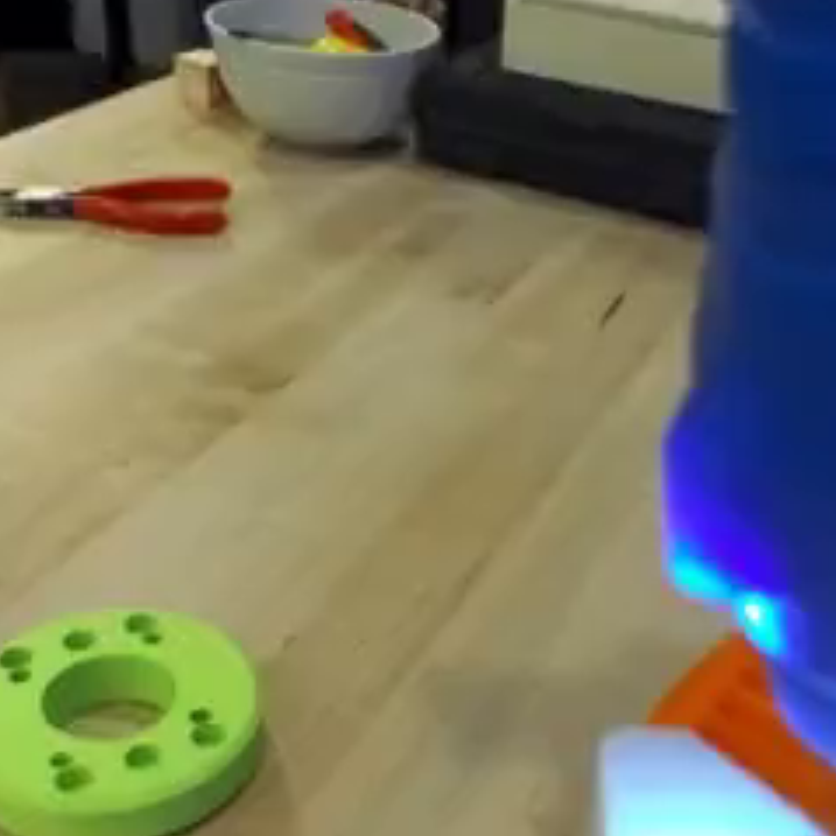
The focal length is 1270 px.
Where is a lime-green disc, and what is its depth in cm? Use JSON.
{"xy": [106, 725], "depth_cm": 38.9}
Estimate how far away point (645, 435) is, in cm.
57.6
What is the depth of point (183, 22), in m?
2.542
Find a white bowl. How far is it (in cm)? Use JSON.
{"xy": [320, 68], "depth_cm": 78.2}
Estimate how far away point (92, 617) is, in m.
0.404
